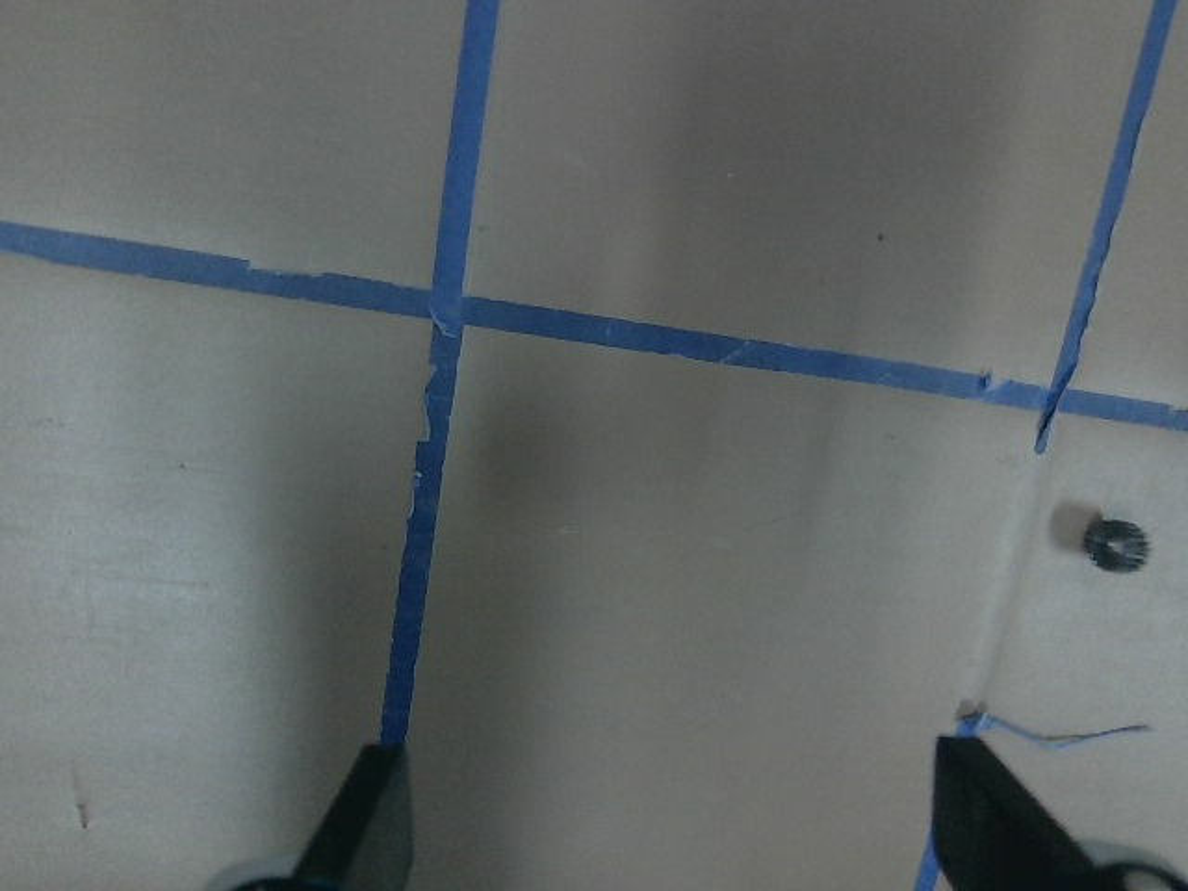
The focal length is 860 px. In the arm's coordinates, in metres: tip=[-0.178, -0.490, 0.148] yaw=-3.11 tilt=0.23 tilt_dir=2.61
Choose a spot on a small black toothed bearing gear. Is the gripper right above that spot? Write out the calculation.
Small black toothed bearing gear: at (1116, 542)
Going straight down, the gripper lands at: (546, 511)
Error right in the image ~ 0.243 m
Error up in the image ~ -0.033 m
Image right, in the arm's axes = (cos(yaw), sin(yaw)) = (cos(-3.11), sin(-3.11)) = (-1.000, -0.032)
Image up, in the arm's axes = (-sin(yaw), cos(yaw)) = (0.032, -1.000)
Move = error right * image right + error up * image up = 0.243 * (-1.000, -0.032) + (-0.033) * (0.032, -1.000) = (-0.244, 0.025) m
Target = tip + move = (-0.178, -0.490) + (-0.244, 0.025) = (-0.422, -0.465) m
Distance to move = sqrt((-0.244)**2 + 0.025**2) = 0.245 m
Lined up (within 0.02 m)? 0.245 >= 0.02, so no
